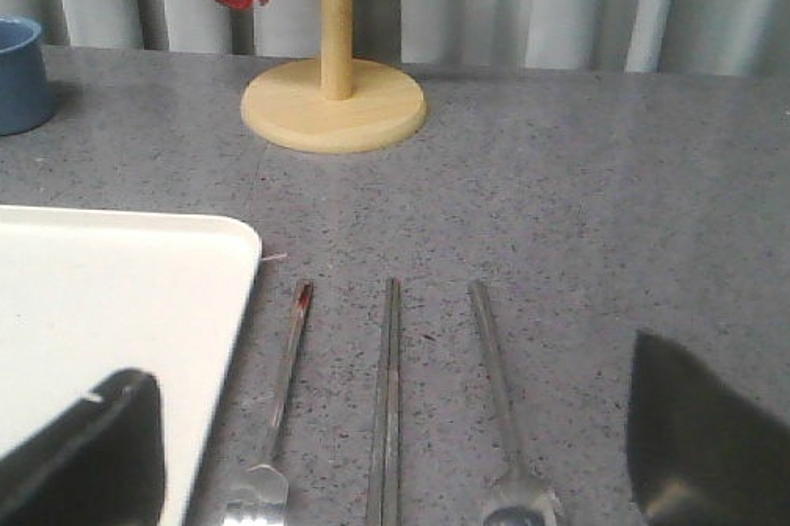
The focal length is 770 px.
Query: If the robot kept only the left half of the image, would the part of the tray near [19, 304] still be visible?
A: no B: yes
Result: B
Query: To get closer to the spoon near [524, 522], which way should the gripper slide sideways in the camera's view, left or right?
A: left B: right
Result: B
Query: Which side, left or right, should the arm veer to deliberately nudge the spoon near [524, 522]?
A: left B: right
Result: B
